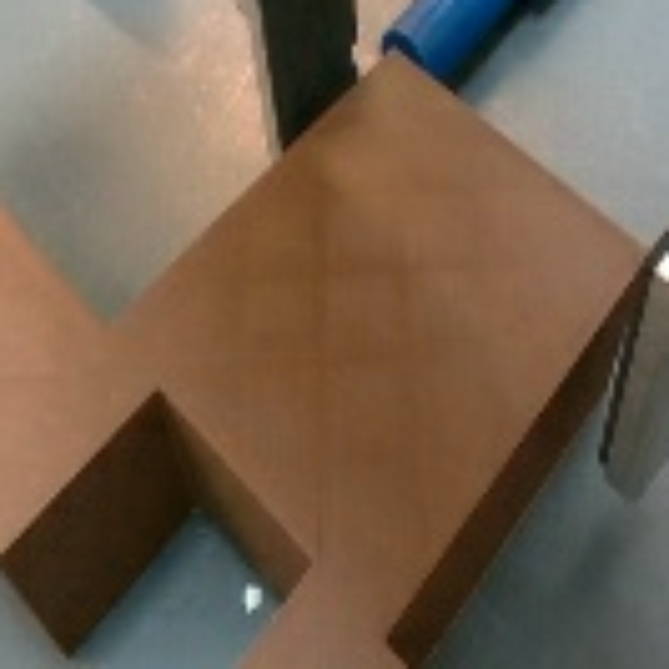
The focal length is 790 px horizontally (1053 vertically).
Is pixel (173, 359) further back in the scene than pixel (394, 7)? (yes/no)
no

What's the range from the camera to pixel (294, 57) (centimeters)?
16.4

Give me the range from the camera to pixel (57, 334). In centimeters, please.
13.1

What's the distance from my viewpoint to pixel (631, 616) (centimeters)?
13.4

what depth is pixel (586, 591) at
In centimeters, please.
13.7

